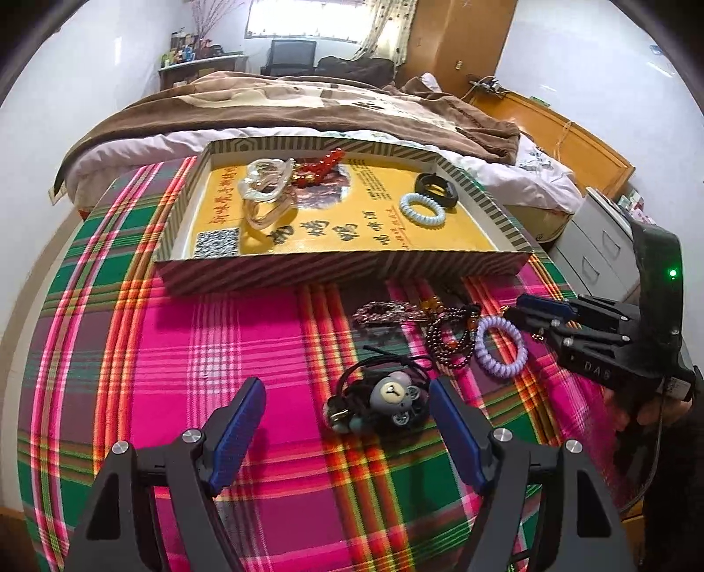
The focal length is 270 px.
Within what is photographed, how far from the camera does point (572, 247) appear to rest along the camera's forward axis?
780 millimetres

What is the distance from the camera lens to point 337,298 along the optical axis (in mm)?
189

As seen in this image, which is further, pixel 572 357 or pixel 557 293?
pixel 557 293

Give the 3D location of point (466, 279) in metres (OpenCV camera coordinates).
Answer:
(0.106, -0.026, 0.228)

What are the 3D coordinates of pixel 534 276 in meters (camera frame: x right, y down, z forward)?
(0.217, -0.037, 0.263)

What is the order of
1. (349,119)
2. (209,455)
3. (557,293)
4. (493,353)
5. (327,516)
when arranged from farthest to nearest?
(349,119) > (557,293) > (493,353) > (327,516) > (209,455)

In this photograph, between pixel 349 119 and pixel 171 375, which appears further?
pixel 349 119

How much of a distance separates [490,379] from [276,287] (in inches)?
6.49

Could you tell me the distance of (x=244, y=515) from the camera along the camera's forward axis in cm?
9.6

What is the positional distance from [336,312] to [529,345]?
0.167 meters

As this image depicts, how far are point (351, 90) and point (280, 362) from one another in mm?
1800

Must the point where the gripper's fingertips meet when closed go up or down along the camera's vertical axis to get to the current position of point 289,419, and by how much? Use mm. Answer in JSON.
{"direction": "down", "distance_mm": 24}

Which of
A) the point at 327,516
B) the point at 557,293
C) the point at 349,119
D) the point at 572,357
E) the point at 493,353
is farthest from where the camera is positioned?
the point at 349,119

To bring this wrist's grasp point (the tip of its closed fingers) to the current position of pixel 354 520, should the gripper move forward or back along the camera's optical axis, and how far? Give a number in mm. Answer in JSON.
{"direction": "back", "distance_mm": 26}

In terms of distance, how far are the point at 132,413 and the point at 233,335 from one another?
8.4 centimetres

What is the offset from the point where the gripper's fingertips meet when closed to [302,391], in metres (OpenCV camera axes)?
(-0.026, 0.011, 0.013)

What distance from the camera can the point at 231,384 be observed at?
0.451 ft

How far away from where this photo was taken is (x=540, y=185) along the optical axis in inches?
29.33

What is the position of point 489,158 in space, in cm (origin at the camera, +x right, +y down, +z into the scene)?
(49.3, -53.1, 75.6)

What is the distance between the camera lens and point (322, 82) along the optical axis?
1.253m

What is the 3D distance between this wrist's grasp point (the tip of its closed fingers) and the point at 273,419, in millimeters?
46

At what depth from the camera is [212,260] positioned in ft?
0.474

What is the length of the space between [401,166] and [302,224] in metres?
0.216

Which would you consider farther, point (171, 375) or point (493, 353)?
point (493, 353)

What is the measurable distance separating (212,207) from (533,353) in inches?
12.73

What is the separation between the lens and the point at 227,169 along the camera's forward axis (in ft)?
0.914

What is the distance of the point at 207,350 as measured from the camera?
14.6cm
